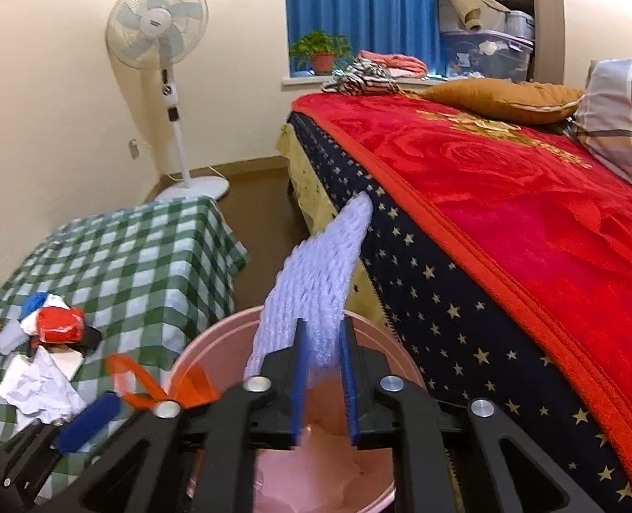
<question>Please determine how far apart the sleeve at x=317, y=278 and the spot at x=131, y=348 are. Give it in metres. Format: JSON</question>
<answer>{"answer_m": 0.245}</answer>
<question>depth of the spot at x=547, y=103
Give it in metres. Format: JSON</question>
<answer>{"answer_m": 0.531}</answer>
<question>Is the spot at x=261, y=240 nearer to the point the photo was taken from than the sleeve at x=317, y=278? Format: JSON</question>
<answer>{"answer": false}</answer>
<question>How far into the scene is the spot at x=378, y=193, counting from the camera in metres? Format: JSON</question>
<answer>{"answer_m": 0.306}</answer>
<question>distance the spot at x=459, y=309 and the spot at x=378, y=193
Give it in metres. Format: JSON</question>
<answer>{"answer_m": 0.163}</answer>
